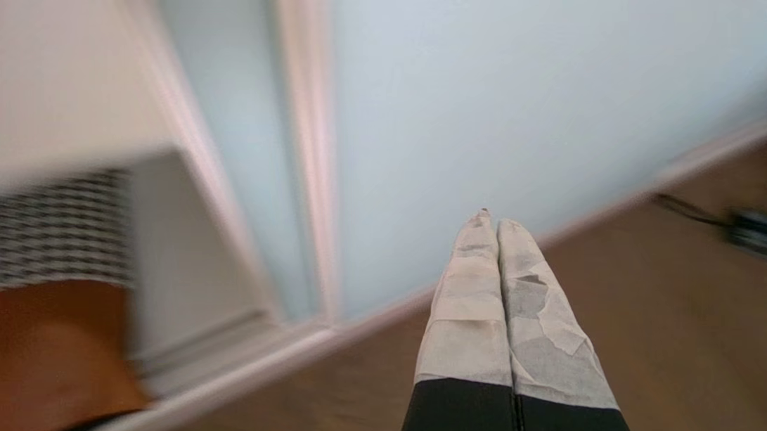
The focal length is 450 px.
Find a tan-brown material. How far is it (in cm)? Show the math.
Position in the image: (69, 387)
Edge pixels: (46, 283), (74, 429)
Span in the image = √((74 - 46)² + (429 - 283)²) = 149 px
True span ≈ 19.4 cm
Distance from the camera = focal length · true span / span in the image = 450 · 19.4 / 149 = 58.6 cm
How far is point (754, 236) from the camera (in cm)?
116.3
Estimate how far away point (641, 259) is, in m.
1.110
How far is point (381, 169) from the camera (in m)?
0.437
